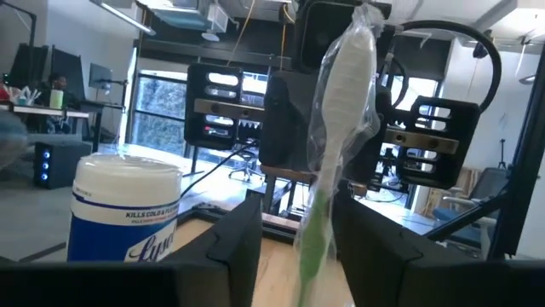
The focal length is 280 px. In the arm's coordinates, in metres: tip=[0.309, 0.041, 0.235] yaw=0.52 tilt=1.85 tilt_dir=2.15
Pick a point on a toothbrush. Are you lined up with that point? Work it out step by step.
Toothbrush: pixel (335, 136)
Spot straight below the gripper: (299, 204)
Offset right in the picture ≈ 0.006 m
Offset up in the picture ≈ -0.008 m, after correcting for the viewing angle (in raw pixels, the point is above the landing spot)
Picture right, in the arm's axes = (cos(yaw), sin(yaw)) = (cos(0.52), sin(0.52)) = (0.868, 0.497)
Picture up, in the arm's axes = (-sin(yaw), cos(yaw)) = (-0.497, 0.868)
Move = offset right × picture right + offset up × picture up = 0.006 × (0.868, 0.497) + (-0.008) × (-0.497, 0.868) = (0.009, -0.004) m
Goal = tip + move = (0.309, 0.041) + (0.009, -0.004) = (0.318, 0.037) m
Distance to move = √(0.009² + (-0.004)²) = 0.010 m
Lined up (within 0.02 m)? 0.010 < 0.02, so yes
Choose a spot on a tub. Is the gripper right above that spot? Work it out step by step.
Tub: pixel (123, 212)
Spot straight below the gripper: (299, 204)
Offset right in the picture ≈ -0.143 m
Offset up in the picture ≈ 0.151 m, after correcting for the viewing angle (in raw pixels, the point is below the landing spot)
Picture right, in the arm's axes = (cos(yaw), sin(yaw)) = (cos(0.52), sin(0.52)) = (0.868, 0.497)
Picture up, in the arm's axes = (-sin(yaw), cos(yaw)) = (-0.497, 0.868)
Move = offset right × picture right + offset up × picture up = -0.143 × (0.868, 0.497) + 0.151 × (-0.497, 0.868) = (-0.199, 0.060) m
Goal = tip + move = (0.309, 0.041) + (-0.199, 0.060) = (0.110, 0.101) m
Distance to move = √((-0.199)² + 0.060²) = 0.208 m
Lined up (within 0.02 m)? 0.208 ≥ 0.02, so no
